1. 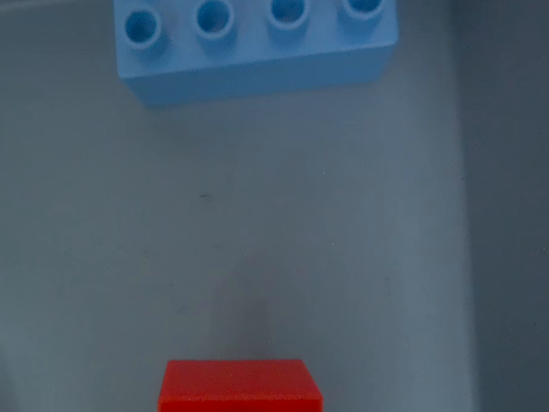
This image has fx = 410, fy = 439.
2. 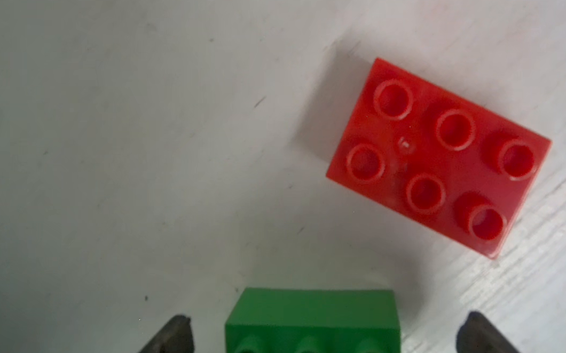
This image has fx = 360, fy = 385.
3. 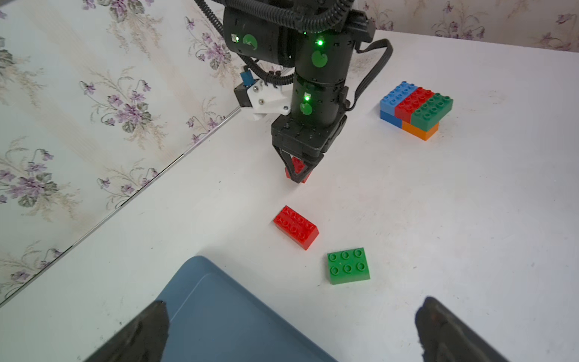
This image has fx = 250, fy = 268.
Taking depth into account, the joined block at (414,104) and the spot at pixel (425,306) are 39.0 cm apart.
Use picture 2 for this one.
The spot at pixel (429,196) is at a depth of 8.8 cm.
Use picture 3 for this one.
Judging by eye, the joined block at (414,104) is 41.1 cm from the camera.
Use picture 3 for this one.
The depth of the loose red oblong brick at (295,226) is 36.9 cm.
